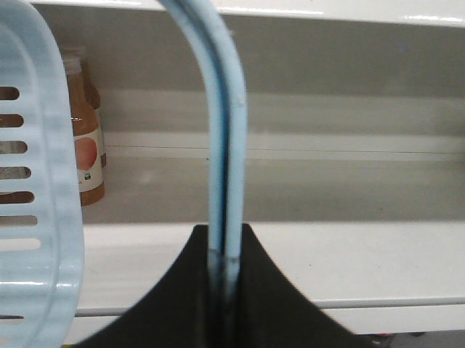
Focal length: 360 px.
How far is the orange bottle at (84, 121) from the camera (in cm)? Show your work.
Real span: about 20.9 cm
Endpoints: (76, 57), (94, 201)
Apparent span = sqrt((94 - 76)^2 + (201 - 57)^2) = 145 px
Depth = focal length * real span / apparent span = 360 * 20.9 / 145 = 51.9 cm
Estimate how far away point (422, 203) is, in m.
0.55
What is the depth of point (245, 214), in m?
0.50
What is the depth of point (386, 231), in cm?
48.1
